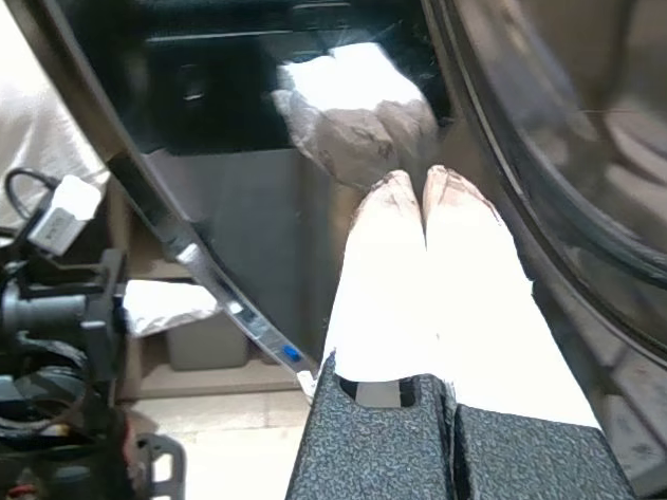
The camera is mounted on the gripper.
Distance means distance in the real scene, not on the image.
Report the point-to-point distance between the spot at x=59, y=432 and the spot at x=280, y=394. 1.57 metres
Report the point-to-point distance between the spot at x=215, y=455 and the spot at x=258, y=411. 0.20 metres
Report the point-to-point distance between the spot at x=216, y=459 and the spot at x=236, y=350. 0.33 metres
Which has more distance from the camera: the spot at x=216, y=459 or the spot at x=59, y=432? the spot at x=216, y=459
